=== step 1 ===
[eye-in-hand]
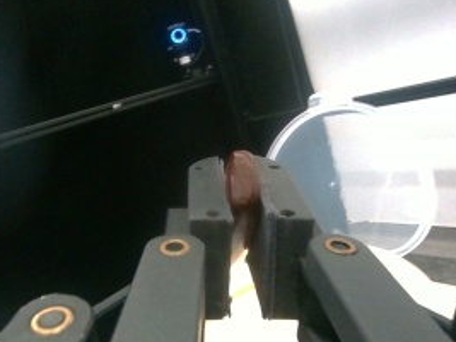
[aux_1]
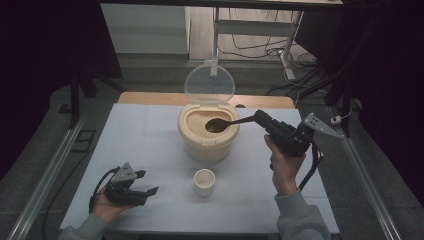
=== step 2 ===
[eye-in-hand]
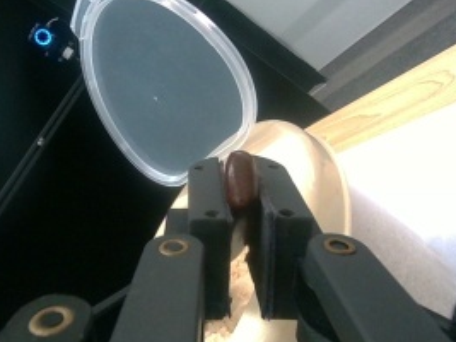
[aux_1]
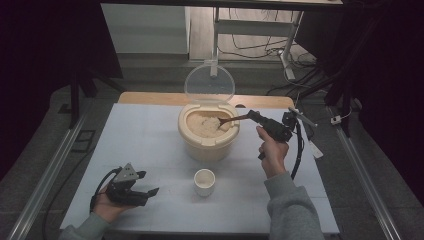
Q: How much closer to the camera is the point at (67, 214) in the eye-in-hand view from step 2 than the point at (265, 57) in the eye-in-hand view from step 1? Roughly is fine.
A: 0.4m
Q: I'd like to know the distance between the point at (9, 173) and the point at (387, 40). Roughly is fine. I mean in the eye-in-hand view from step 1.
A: Approximately 1.6m
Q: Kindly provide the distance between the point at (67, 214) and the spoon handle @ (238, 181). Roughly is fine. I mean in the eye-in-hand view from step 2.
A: Approximately 1.2m
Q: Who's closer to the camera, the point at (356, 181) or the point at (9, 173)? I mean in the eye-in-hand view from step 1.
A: The point at (356, 181)
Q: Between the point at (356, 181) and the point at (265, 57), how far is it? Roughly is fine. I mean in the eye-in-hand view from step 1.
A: Approximately 1.4m
